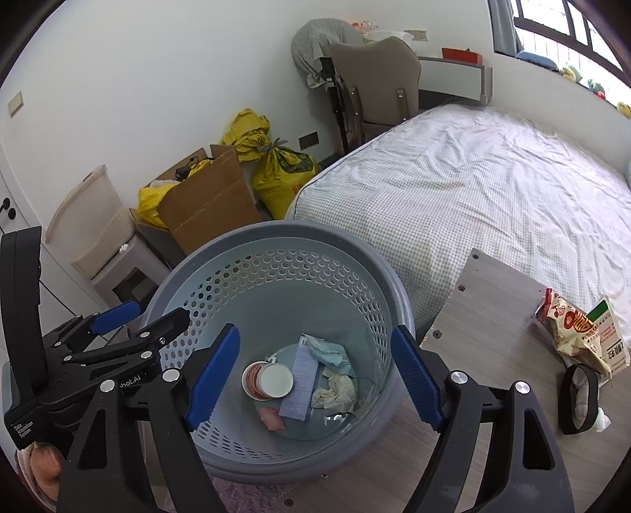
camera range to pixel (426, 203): 43.2 cm
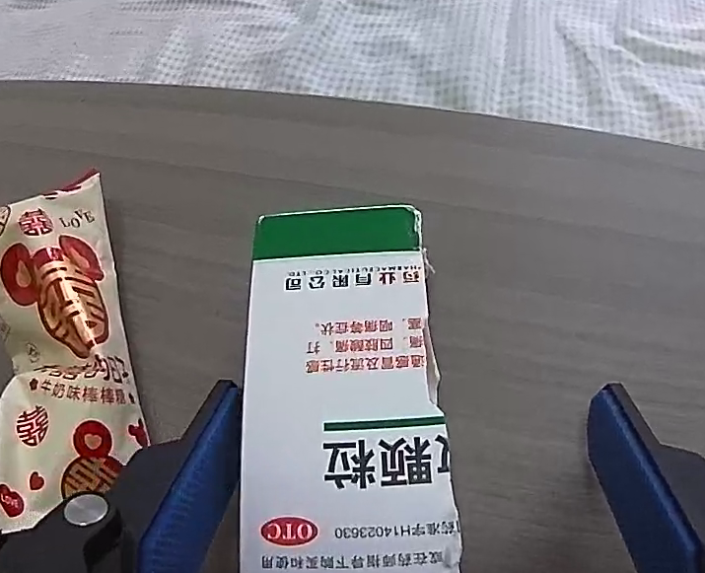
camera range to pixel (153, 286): 16.6 cm
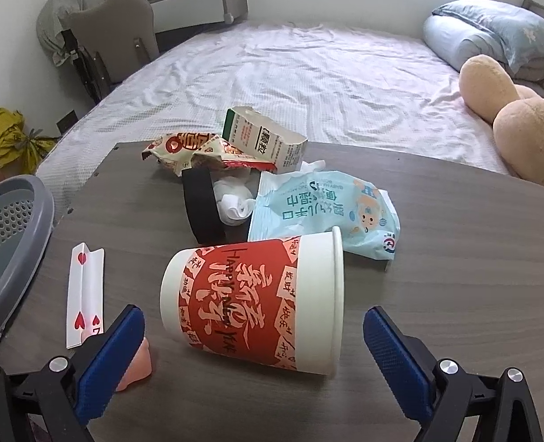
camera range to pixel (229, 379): 13.4 cm
